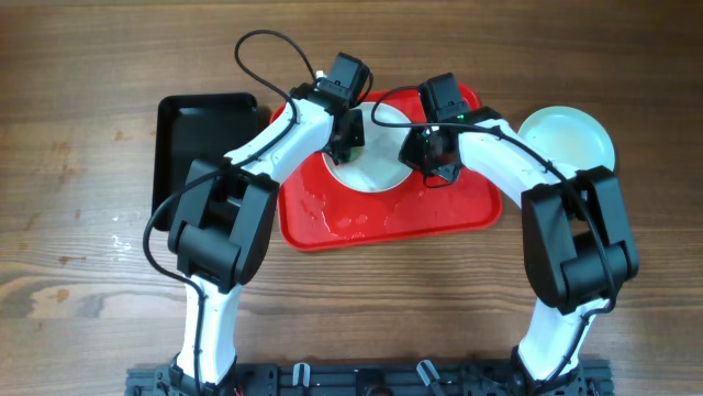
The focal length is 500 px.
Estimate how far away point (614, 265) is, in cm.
49.3
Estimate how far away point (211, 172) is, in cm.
51.0
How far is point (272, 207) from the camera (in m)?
0.525
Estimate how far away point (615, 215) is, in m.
0.491
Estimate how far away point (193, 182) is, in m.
0.515
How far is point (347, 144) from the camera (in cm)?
85.6
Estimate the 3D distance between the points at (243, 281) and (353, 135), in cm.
39.6
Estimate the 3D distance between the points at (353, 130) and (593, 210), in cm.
43.4
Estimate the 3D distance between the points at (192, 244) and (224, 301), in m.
0.083
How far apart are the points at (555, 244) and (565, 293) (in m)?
0.050
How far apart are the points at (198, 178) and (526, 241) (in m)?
0.345
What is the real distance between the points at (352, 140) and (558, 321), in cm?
44.6
